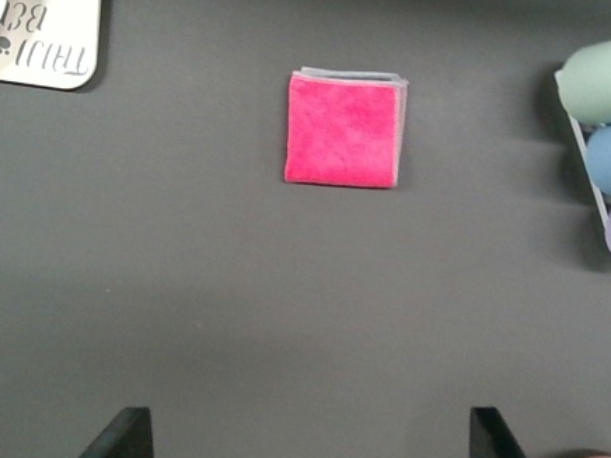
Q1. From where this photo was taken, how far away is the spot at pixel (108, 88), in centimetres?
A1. 60.5 centimeters.

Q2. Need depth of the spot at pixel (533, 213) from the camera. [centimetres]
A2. 58.6 centimeters.

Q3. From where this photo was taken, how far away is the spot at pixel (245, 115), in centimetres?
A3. 59.6 centimeters.

